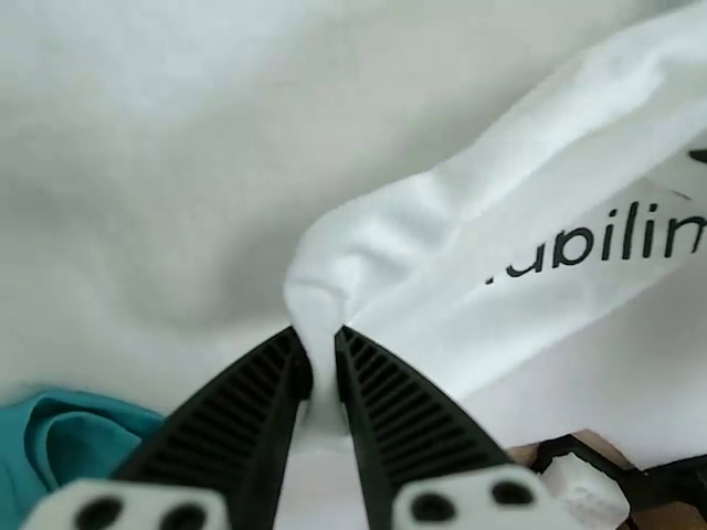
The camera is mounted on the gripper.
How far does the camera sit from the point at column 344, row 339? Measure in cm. ~12.6 cm
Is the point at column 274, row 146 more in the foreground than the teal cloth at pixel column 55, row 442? yes
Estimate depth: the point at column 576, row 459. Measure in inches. ~9.5 in
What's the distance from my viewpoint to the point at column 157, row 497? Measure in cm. ~7.1 cm
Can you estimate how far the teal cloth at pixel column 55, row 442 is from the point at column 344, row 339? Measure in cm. ~13.1 cm
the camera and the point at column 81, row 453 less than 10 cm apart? no
